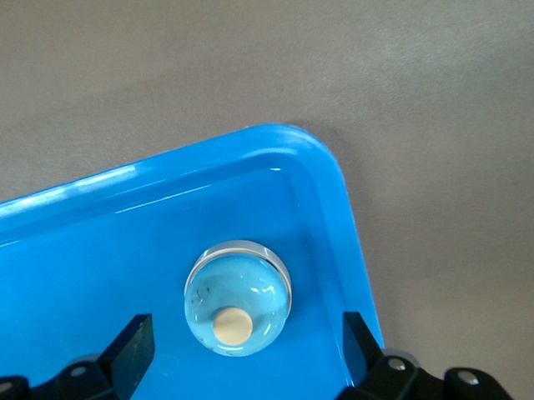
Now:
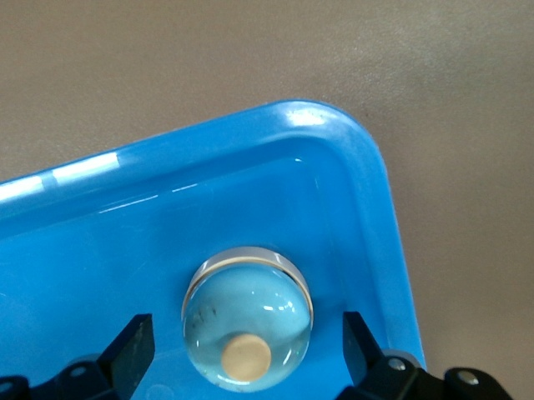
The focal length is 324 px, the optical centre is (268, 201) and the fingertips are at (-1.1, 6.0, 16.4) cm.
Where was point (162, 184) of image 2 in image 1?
[169, 189]
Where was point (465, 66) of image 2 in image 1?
[417, 91]
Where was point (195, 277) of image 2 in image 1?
[195, 264]
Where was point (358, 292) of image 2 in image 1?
[328, 277]
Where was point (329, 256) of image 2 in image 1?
[306, 248]
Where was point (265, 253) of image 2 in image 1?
[252, 245]
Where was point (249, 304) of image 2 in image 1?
[236, 284]
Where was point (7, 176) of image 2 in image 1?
[47, 183]
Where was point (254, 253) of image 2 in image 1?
[242, 245]
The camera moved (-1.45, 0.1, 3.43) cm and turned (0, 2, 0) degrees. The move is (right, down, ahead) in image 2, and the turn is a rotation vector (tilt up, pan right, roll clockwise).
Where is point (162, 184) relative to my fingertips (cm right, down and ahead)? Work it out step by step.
In image 1: (169, 189)
Lens distortion: small
Corrected for the turn = (169, 189) rotated by (0, -2, 0) degrees = (156, 189)
Disparity in x = 156 − 162 = -6 px, too small to triangulate
Estimated depth ≈ 14.8 cm
Right of the camera = (x − centre x) × depth / focal length = (162 − 268) × 14.8 / 324 = -4.8 cm
Down from the camera = (y − centre y) × depth / focal length = (184 − 201) × 14.8 / 324 = -0.8 cm
Offset = (right, down, depth) − fingertips = (-4.8, -0.8, 14.8) − (-1.1, 6.0, 16.4) = (-3.7, -6.8, -1.6) cm
Is that point where the fingertips would close? no
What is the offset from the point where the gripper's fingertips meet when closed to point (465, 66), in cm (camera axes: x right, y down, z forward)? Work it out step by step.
In image 1: (417, 91)
Lens distortion: small
Corrected for the turn = (417, 91) rotated by (0, -2, 0) degrees = (404, 93)
Disparity in x = 404 − 465 = -61 px
Pixels from centre = 404 − 268 = 136 px
Depth = (focal length × move right − pixels from centre × move ahead) / disparity = (324 × (-1.45) − 136 × 3.43) / (-61) = (-469.8 − 466.48) / (-61) = -936.28 / (-61) = 15.3 cm
Right of the camera ≈ 9.4 cm
Down from the camera ≈ -6.5 cm
Offset = (right, down, depth) − fingertips = (9.4, -6.5, 15.3) − (-1.1, 6.0, 16.4) = (10.5, -12.5, -1.1) cm
Is that point where the fingertips would close? no
